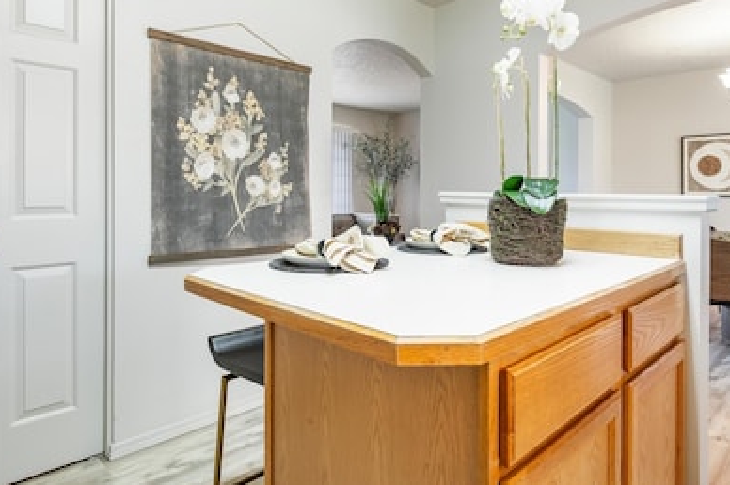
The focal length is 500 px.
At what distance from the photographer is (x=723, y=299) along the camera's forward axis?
305 cm

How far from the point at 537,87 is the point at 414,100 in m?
4.70

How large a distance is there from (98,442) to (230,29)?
74.8 inches

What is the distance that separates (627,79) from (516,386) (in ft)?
19.5

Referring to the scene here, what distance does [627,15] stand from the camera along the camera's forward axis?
100 inches

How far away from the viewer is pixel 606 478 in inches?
41.6

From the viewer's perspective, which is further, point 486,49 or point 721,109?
point 721,109

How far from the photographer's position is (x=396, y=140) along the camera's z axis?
28.7 ft

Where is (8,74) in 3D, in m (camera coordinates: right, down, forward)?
(-1.29, -0.62, 1.86)

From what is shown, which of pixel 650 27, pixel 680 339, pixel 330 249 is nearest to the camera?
pixel 330 249

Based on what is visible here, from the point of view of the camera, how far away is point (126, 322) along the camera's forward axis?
2.23 metres

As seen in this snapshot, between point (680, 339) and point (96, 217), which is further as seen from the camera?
point (96, 217)

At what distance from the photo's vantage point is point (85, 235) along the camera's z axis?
6.91 ft

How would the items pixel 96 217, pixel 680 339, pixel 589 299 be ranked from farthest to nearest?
pixel 96 217 > pixel 680 339 > pixel 589 299

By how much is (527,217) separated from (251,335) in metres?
0.95

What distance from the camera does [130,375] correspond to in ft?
7.43

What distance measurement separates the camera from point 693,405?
4.82 ft

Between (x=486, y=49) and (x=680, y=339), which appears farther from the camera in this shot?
(x=486, y=49)

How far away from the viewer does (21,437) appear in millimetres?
2045

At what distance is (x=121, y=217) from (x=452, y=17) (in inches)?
97.8

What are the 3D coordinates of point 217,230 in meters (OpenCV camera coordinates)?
(-0.69, -0.07, 2.44)

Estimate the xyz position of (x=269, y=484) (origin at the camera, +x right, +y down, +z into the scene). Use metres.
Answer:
(-0.20, 0.52, 1.19)

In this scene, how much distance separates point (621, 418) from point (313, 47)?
236cm
